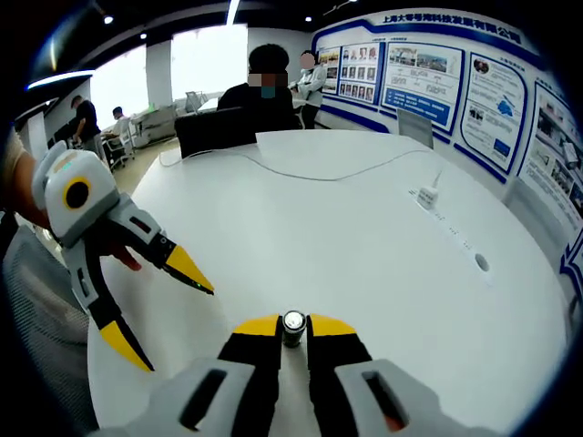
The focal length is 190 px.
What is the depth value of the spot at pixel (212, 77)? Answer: 2895 millimetres.
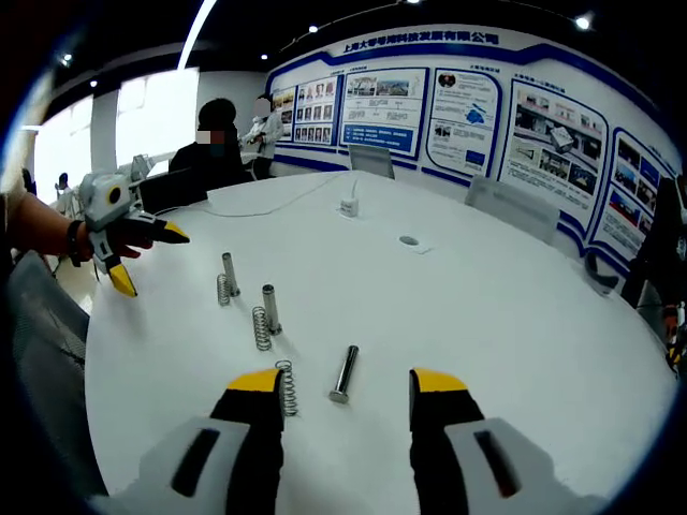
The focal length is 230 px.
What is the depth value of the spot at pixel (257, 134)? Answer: 2030 millimetres.
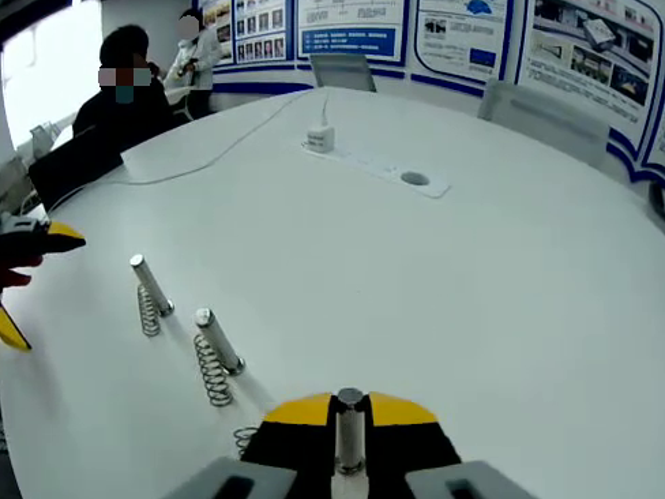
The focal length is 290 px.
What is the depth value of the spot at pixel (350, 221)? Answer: 301 millimetres.
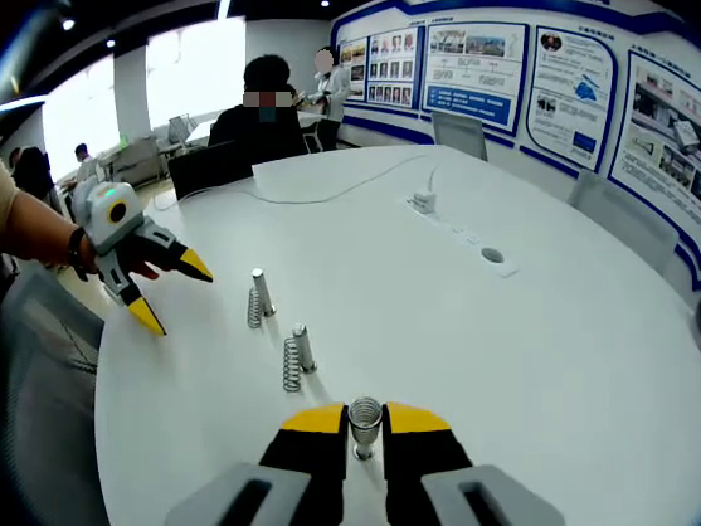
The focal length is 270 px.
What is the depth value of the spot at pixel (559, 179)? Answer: 1449 millimetres.
